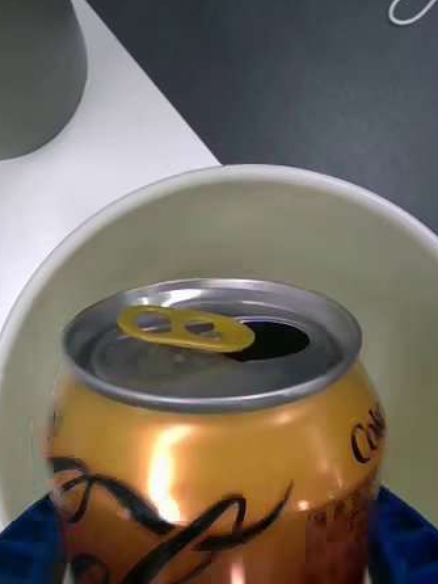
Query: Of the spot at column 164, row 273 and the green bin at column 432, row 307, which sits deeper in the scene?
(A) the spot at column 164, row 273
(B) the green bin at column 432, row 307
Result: (A)
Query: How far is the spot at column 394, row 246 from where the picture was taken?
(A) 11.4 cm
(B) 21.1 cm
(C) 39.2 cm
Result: (B)
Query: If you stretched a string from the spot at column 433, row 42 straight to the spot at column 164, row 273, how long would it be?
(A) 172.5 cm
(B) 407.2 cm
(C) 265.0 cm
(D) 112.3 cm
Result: (D)
